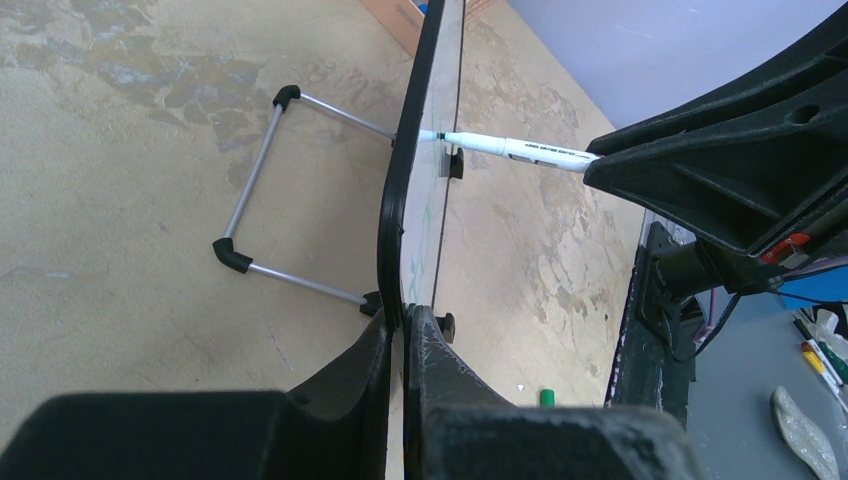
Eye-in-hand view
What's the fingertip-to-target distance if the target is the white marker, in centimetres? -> 10.9 centimetres
